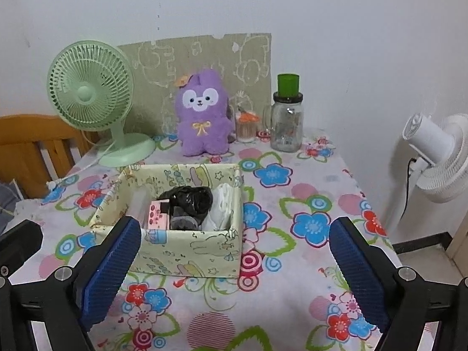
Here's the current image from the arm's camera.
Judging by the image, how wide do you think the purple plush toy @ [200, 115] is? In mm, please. 130 millimeters.
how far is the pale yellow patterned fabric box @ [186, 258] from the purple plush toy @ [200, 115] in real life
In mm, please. 386 millimeters.
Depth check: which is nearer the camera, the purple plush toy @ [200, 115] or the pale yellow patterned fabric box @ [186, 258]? The pale yellow patterned fabric box.
